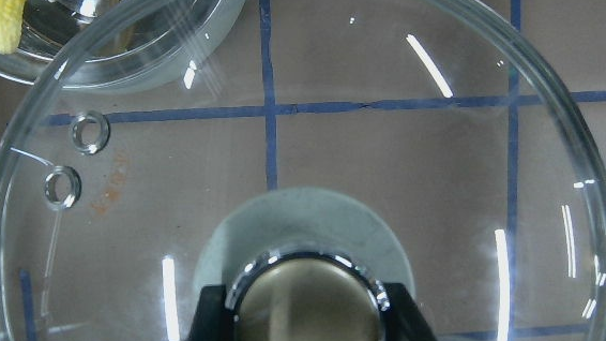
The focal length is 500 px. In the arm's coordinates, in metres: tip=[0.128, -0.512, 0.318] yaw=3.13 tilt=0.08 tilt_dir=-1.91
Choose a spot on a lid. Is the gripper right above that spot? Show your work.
Lid: pixel (372, 127)
Going straight down, the gripper lands at: (302, 311)
Error right in the image ≈ 0.097 m
Error up in the image ≈ 0.049 m
Image right, in the arm's axes = (cos(yaw), sin(yaw)) = (cos(3.13), sin(3.13)) = (-1.000, 0.012)
Image up, in the arm's axes = (-sin(yaw), cos(yaw)) = (-0.012, -1.000)
Move = error right × image right + error up × image up = 0.097 × (-1.000, 0.012) + 0.049 × (-0.012, -1.000) = (-0.098, -0.048) m
Target = tip + move = (0.128, -0.512) + (-0.098, -0.048) = (0.030, -0.560) m
Length of the move = √((-0.098)² + (-0.048)²) = 0.109 m
Lined up (within 0.02 m)? 0.109 ≥ 0.02, so no
